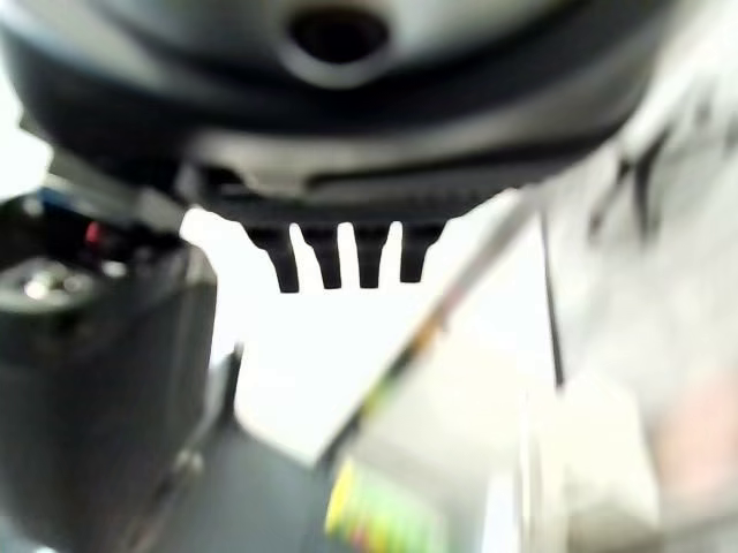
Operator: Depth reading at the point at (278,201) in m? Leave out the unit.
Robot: 0.068
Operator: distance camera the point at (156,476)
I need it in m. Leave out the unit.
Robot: 0.077
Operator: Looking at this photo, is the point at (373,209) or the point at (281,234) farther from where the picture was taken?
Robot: point at (281,234)
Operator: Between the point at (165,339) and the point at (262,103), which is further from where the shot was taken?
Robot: point at (165,339)
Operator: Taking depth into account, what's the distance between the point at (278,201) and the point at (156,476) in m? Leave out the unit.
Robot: 0.066
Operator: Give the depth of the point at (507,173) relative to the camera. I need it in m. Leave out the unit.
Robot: 0.059
